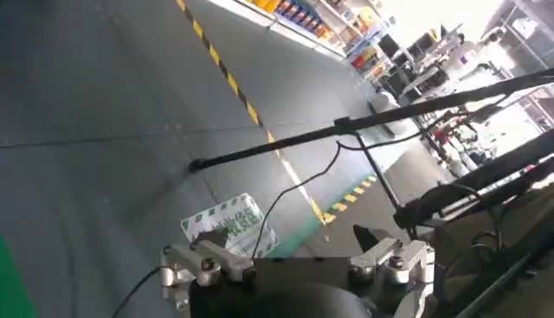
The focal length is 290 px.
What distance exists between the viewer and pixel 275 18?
245.9 cm

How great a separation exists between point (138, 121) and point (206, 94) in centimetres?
39.7

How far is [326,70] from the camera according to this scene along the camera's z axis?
3.197 meters

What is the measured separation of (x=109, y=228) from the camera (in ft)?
2.013

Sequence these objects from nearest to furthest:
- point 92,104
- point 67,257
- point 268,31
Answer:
1. point 67,257
2. point 92,104
3. point 268,31

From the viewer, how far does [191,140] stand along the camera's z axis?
3.166 ft

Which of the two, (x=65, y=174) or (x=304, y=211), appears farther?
(x=304, y=211)

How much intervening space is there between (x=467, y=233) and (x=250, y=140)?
34.23 inches

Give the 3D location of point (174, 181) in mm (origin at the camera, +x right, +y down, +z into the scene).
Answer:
(-301, 47, 813)

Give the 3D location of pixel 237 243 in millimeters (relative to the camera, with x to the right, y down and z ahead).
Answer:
(-127, 232, 847)

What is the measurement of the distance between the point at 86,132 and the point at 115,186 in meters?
0.159

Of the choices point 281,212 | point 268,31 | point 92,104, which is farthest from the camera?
point 268,31

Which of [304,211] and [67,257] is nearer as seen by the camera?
[67,257]

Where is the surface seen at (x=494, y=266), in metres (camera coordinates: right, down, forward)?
(0.275, 0.131, 0.363)

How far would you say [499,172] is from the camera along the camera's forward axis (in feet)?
1.482

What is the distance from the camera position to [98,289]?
0.533 metres

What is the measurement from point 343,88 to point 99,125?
2.913m

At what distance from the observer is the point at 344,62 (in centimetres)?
456.2

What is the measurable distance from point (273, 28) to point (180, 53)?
1.551 metres

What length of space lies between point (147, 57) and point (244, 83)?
1.843ft

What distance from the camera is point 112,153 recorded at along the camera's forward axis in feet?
2.372

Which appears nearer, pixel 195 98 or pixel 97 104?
pixel 97 104

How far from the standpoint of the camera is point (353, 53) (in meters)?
4.135
